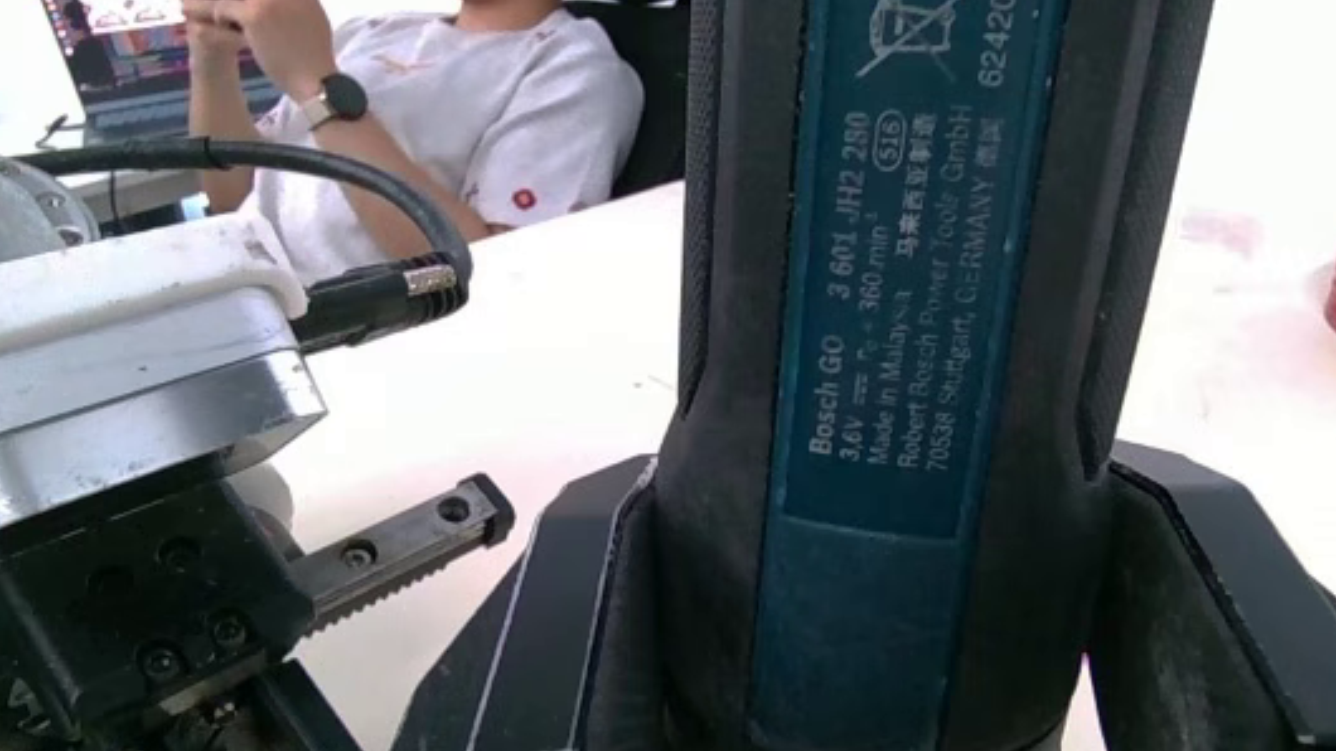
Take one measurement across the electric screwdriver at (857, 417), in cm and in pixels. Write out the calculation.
True size ≈ 3.2 cm
Endpoints: (679, 406), (1111, 434)
Size in the image = √((1111 − 679)² + (434 − 406)²) = 433 px
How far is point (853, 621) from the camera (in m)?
0.075
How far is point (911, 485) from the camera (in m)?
0.070
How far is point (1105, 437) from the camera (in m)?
0.072
